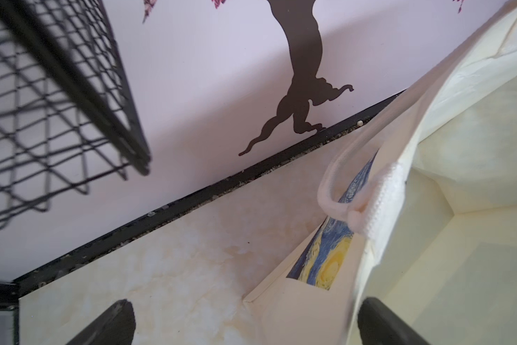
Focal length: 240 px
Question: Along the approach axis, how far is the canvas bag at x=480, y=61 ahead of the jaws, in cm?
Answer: Around 7.2cm forward.

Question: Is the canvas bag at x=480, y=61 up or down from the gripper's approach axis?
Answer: Move the gripper up.

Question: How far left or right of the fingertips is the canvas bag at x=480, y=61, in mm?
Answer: 123mm right.

